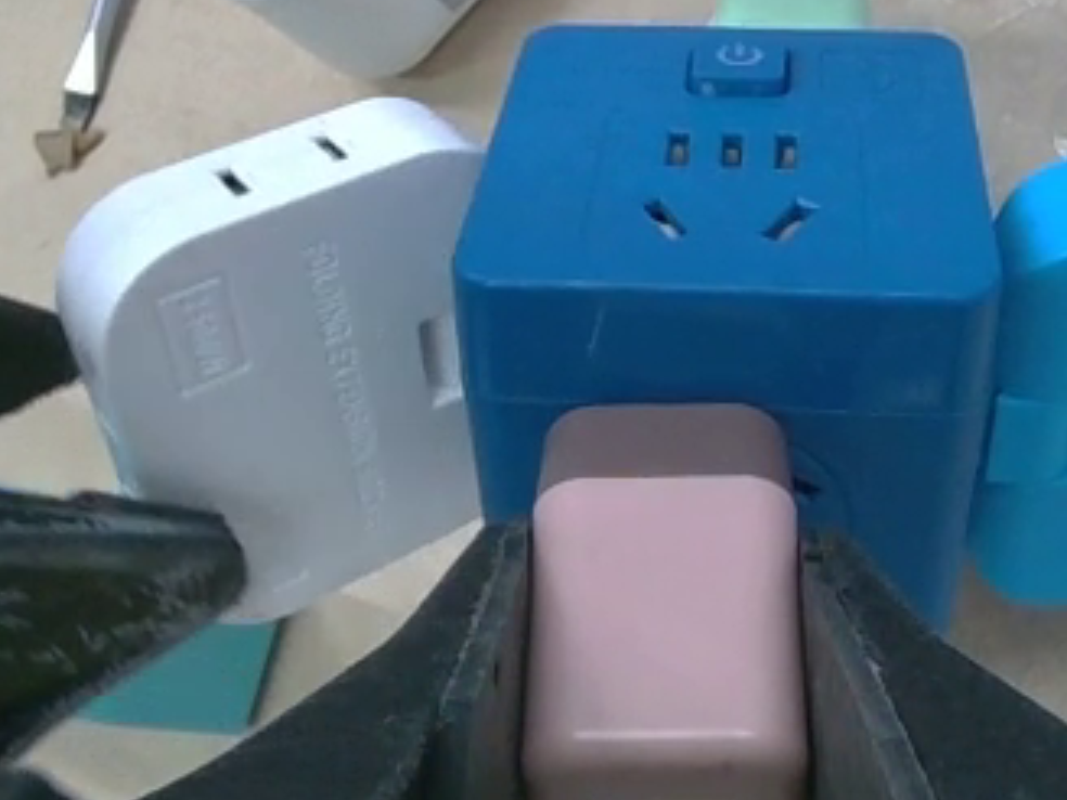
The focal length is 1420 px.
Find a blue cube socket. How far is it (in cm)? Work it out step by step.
Location: (727, 248)
Edges: (457, 285), (995, 334)
Size in pixels = √((995 − 457)² + (334 − 285)²) = 540 px
Physical size ≈ 5.7 cm
Depth = focal length × physical size / size in pixels = 1420 × 5.7 / 540 = 15.0 cm
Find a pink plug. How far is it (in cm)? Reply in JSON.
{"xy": [668, 697], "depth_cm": 12.3}
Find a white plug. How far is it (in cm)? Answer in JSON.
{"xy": [255, 265], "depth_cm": 16.4}
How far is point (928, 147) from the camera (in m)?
0.17
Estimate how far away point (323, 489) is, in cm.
18.5
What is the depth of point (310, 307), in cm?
17.1
